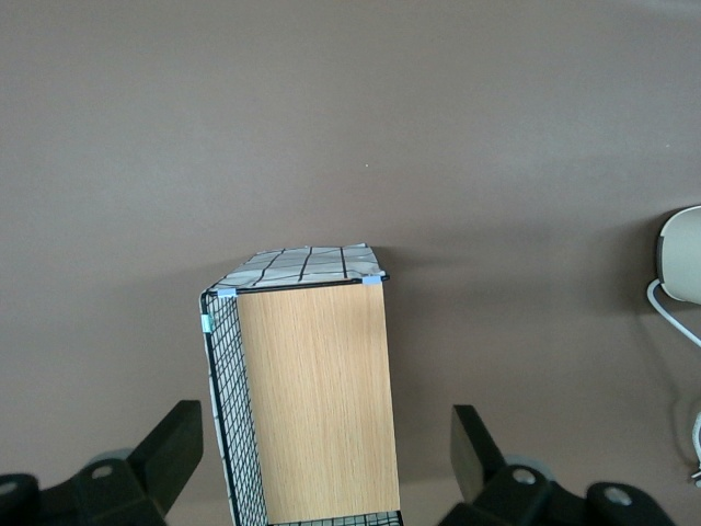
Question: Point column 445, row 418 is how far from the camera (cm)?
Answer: Roughly 62.2 centimetres from the viewpoint.

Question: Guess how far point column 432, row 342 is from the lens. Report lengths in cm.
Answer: Maybe 59.8 centimetres.

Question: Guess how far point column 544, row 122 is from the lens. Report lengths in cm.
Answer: Point column 544, row 122 sits about 56.0 centimetres away.

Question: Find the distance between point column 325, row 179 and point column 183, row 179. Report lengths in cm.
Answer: approx 18.6 centimetres

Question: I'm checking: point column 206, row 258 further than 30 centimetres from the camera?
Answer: yes

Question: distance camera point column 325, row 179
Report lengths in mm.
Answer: 562 millimetres.

